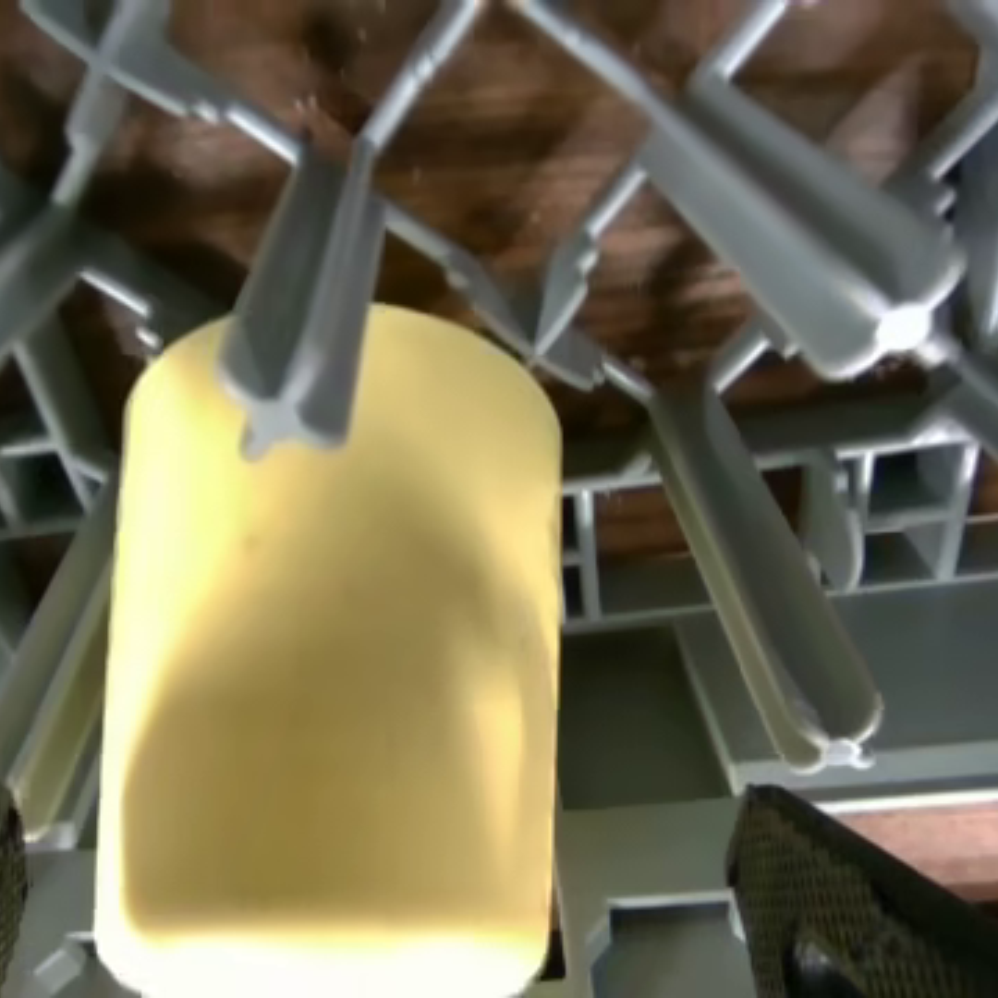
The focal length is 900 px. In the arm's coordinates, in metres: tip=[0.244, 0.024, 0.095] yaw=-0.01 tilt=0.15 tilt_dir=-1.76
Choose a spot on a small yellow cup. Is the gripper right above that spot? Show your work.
Small yellow cup: at (328, 691)
Spot straight below the gripper: (378, 741)
Gap right in the image ≈ -0.006 m
Gap up in the image ≈ 0.003 m
Image right, in the arm's axes = (cos(yaw), sin(yaw)) = (cos(-0.01), sin(-0.01)) = (1.000, -0.010)
Image up, in the arm's axes = (-sin(yaw), cos(yaw)) = (0.010, 1.000)
Move = gap right × image right + gap up × image up = -0.006 × (1.000, -0.010) + 0.003 × (0.010, 1.000) = (-0.006, 0.003) m
Goal = tip + move = (0.244, 0.024) + (-0.006, 0.003) = (0.238, 0.027) m
Length of the move = √((-0.006)² + 0.003²) = 0.007 m
Lined up (within 0.02 m)? 0.007 < 0.02, so yes
